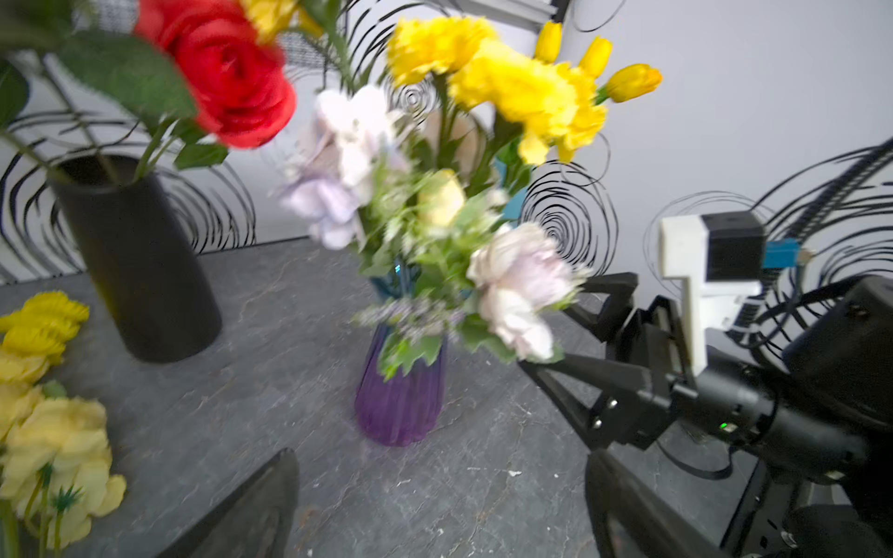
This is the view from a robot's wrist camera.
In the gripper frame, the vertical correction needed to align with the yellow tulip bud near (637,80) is 0.120m up.
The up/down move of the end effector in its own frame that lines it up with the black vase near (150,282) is 0.056m down.
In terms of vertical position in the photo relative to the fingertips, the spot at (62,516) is further down.
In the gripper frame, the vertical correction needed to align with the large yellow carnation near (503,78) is 0.103m up.
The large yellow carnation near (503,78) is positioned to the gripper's right.
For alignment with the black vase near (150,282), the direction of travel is left.
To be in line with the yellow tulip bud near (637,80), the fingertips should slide 0.221m to the right.
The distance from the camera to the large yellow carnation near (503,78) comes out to 0.156m.
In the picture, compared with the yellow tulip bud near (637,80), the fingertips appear lower.
